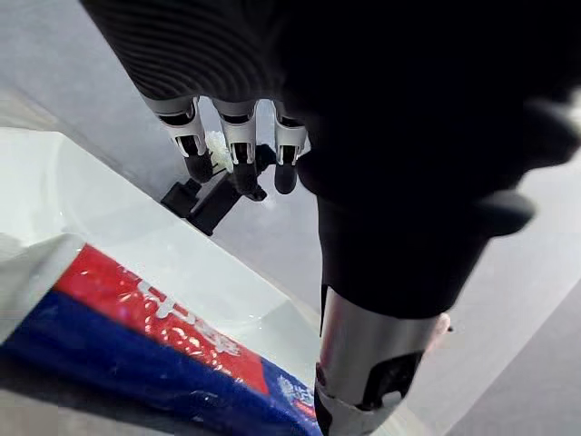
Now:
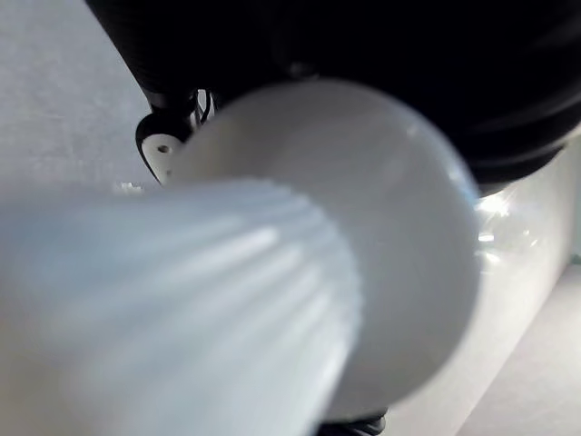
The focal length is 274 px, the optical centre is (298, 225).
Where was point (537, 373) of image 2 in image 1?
out of view
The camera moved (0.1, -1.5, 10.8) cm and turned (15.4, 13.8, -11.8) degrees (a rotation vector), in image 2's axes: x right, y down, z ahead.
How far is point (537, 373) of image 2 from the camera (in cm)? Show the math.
Same point in image 1: out of view, so can't triangulate
Estimated depth ≈ 98.6 cm
